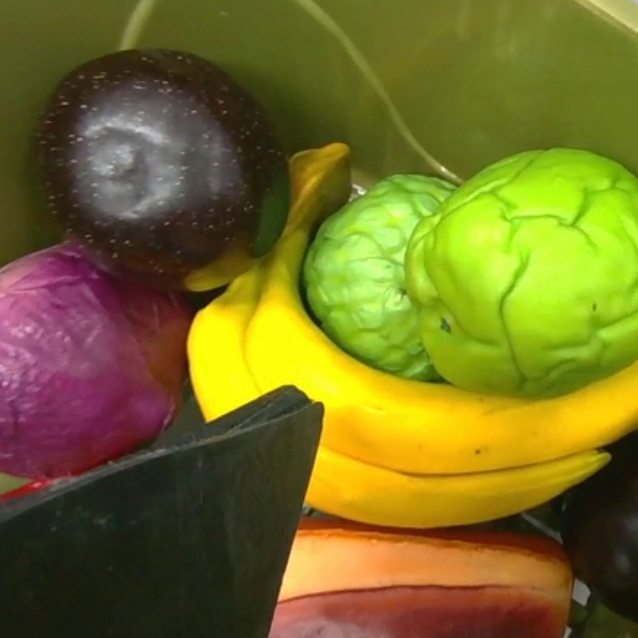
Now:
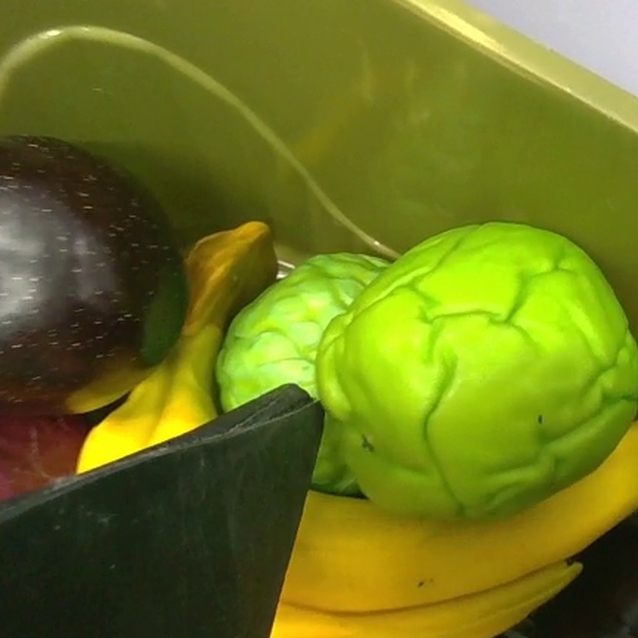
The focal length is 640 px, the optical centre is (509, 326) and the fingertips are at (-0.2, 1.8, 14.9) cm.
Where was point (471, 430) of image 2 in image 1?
[539, 310]
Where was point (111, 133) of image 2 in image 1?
[229, 54]
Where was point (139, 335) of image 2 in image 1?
[257, 225]
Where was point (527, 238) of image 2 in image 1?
[590, 161]
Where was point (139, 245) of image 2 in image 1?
[261, 148]
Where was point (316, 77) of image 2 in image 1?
[415, 13]
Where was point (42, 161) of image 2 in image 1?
[188, 71]
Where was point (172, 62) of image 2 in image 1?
out of view
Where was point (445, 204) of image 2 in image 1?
[508, 136]
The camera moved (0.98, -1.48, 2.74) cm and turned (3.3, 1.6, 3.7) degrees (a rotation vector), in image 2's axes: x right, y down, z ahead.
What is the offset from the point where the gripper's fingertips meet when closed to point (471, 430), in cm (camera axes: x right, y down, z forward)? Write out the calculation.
Same point in image 1: (539, 310)
Lens distortion: small
Corrected for the turn = (539, 310) rotated by (-3.3, -1.6, -3.7) degrees = (521, 346)
Parallax in y = 346 - 430 = -84 px
Pixels from centre = 346 - 326 = 20 px
Depth = (focal length × move down - pixels from centre × move ahead) / parallax = (640 × (-1.48) - 20 × 2.74) / (-84) = (-947.2 - 54.8) / (-84) = -1002 / (-84) = 11.9 cm
Right of the camera = (x - centre x) × depth / focal length = (471 - 509) × 11.9 / 640 = -0.7 cm
Down from the camera = (y - centre y) × depth / focal length = (430 - 326) × 11.9 / 640 = 1.9 cm
Offset = (right, down, depth) - fingertips = (-0.7, 1.9, 11.9) - (-0.2, 1.8, 14.9) = (-0.5, 0.1, -3.0) cm
If I closed now, would that point be between the fingertips? no
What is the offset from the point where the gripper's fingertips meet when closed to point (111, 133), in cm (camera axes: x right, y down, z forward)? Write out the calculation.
Same point in image 1: (229, 54)
Lens distortion: small
Corrected for the turn = (229, 54) rotated by (-3.3, -1.6, -3.7) degrees = (198, 112)
Parallax in x = 198 - 111 = 87 px
Pixels from centre = 198 - 509 = -311 px
Depth = (focal length × move right - pixels from centre × move ahead) / parallax = (640 × 0.98 - (-311) × 2.74) / 87 = (627.2 - (-852.14)) / 87 = 1479.34 / 87 = 17.0 cm
Right of the camera = (x - centre x) × depth / focal length = (111 - 509) × 17.0 / 640 = -10.6 cm
Down from the camera = (y - centre y) × depth / focal length = (133 - 326) × 17.0 / 640 = -5.1 cm
Offset = (right, down, depth) - fingertips = (-10.6, -5.1, 17.0) - (-0.2, 1.8, 14.9) = (-10.4, -6.9, 2.1) cm
If I closed now, would that point be between the fingertips? no
